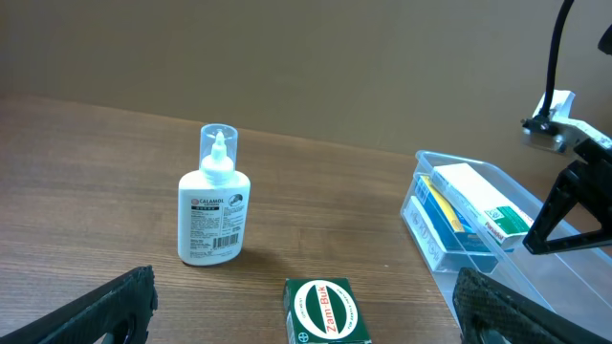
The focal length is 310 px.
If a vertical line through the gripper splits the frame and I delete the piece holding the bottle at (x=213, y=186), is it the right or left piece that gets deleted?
left
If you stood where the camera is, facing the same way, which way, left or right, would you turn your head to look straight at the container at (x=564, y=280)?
right
